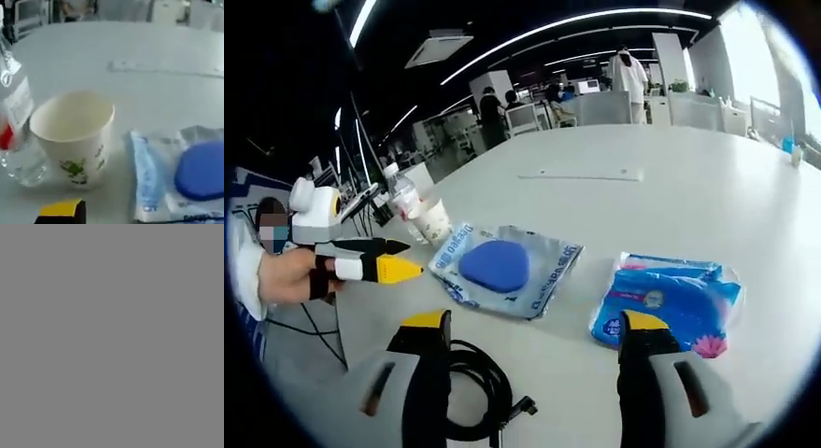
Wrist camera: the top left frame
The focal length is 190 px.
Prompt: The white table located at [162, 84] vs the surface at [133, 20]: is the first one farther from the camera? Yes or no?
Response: no

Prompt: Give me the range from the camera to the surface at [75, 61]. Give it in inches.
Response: about 18.0 inches

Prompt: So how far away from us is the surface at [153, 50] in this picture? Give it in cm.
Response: about 51.0 centimeters

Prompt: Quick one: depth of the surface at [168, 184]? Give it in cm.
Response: about 17.4 centimeters

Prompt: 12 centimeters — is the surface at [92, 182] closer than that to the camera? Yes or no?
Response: no

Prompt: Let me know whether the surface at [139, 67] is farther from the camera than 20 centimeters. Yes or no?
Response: yes

